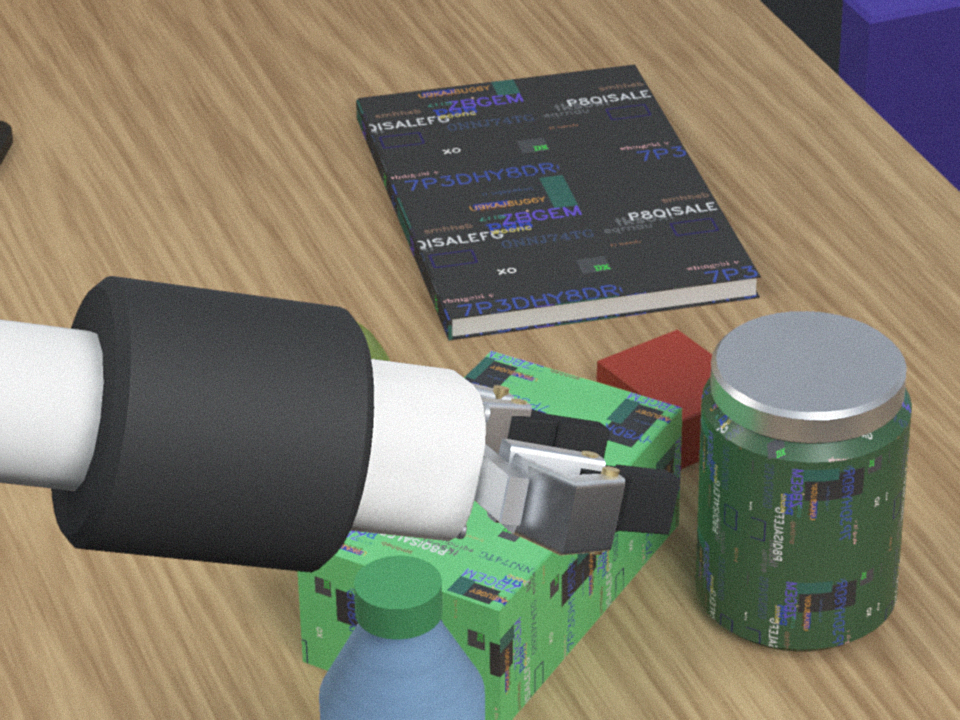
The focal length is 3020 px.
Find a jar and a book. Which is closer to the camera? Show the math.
Jar: at (802, 480), depth ≈ 119.1 cm
Book: at (551, 202), depth ≈ 153.0 cm
Comparison: 119.1 < 153.0
Closer: jar
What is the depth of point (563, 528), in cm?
75.7
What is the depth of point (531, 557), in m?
1.198
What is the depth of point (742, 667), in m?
1.238
